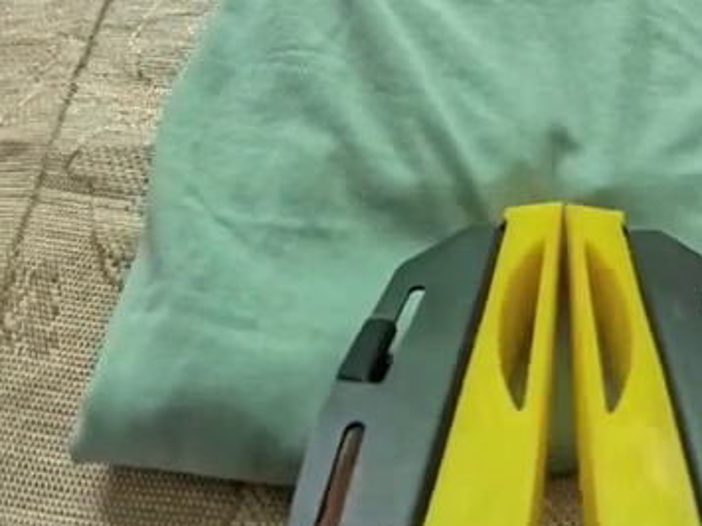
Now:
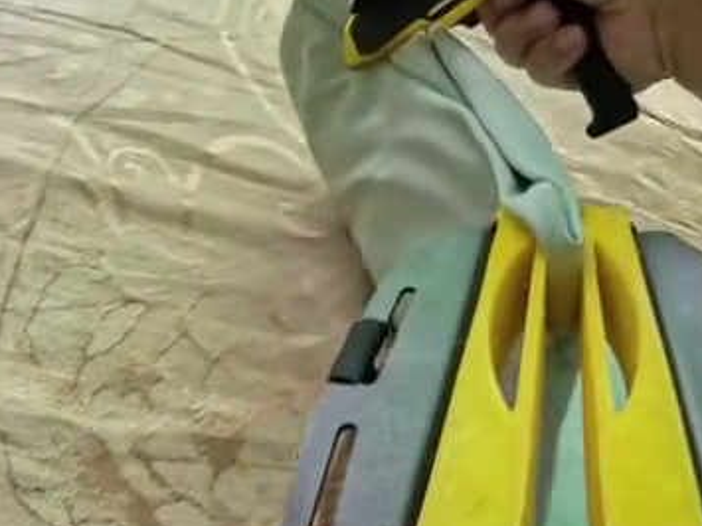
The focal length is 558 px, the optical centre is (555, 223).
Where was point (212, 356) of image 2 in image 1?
hidden
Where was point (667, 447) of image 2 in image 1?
moved
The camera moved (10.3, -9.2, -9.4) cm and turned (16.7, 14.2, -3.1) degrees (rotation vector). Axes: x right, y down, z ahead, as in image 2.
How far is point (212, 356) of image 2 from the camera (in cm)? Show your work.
Match in image 1: hidden, so can't triangulate
Estimated depth ≈ 30.8 cm
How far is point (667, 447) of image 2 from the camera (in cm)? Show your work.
Match in image 1: it moved, so can't triangulate
Estimated depth ≈ 7.4 cm
